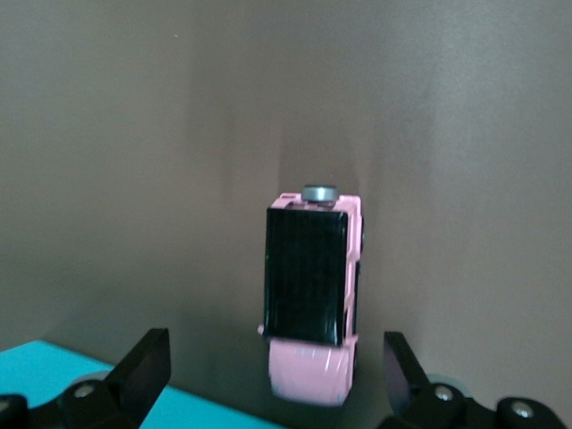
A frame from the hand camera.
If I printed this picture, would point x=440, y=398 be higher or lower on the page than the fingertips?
lower
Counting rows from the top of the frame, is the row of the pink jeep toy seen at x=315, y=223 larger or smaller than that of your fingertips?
smaller
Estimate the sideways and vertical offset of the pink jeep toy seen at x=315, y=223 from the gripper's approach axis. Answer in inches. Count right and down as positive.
(0.7, -1.9)
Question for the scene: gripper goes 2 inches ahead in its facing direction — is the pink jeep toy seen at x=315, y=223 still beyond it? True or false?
false
